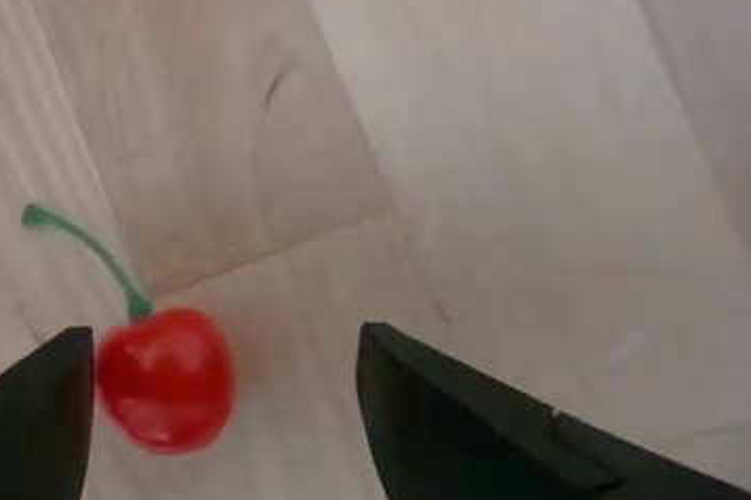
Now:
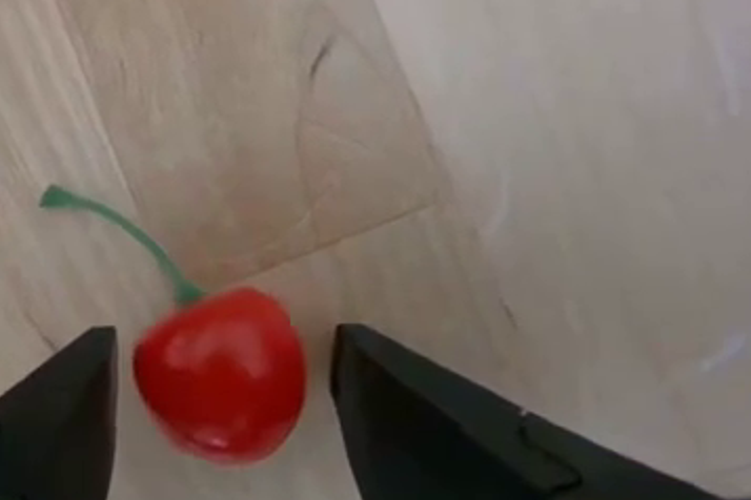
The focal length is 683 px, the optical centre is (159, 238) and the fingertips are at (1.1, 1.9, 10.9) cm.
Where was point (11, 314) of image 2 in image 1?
[4, 312]
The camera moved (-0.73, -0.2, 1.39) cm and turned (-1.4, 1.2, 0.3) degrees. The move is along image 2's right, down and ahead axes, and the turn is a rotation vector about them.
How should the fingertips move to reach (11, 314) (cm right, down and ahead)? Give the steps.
In image 1: (4, 312)
Lens distortion: small
Without the rotation = (4, 312) rotated by (1.4, -1.2, -0.3) degrees = (-10, 296)
Shift in x = -10 - 11 = -21 px
Pixels from centre = -10 - 159 = -169 px
Depth = (focal length × move right - pixels from centre × move ahead) / shift = (683 × (-0.73) - (-169) × 1.39) / (-21) = (-498.59 - (-234.91)) / (-21) = -263.68 / (-21) = 12.6 cm
Right of the camera = (x - centre x) × depth / focal length = (11 - 159) × 12.6 / 683 = -2.7 cm
Down from the camera = (y - centre y) × depth / focal length = (314 - 238) × 12.6 / 683 = 1.4 cm
From the fingertips = (right, down, depth) - fingertips = (-2.7, 1.4, 12.6) - (1.1, 1.9, 10.9) = (-3.8, -0.5, 1.7) cm
If I closed now, would that point be between the fingertips? no
